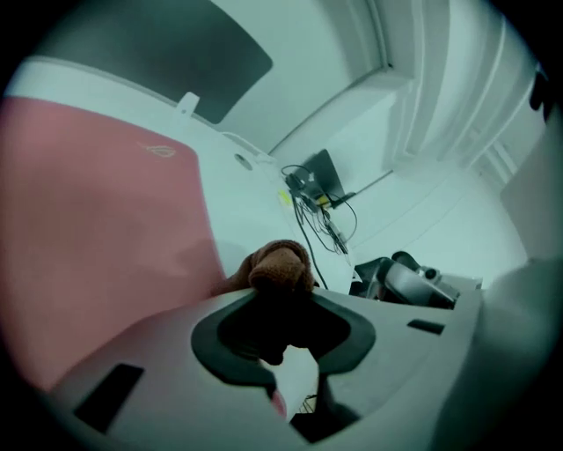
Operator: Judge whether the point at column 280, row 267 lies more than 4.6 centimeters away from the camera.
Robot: yes
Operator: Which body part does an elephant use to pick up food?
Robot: Its trunk
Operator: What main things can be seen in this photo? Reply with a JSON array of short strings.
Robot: ["pink mat", "white table", "brown fuzzy object", "gripper", "cables", "dark screen-like panel"]
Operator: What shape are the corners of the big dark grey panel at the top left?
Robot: Rounded
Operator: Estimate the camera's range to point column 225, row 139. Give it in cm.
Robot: 35.1 centimeters
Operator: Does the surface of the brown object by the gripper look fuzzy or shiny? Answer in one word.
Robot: Fuzzy
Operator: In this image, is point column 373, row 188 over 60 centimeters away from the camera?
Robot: yes
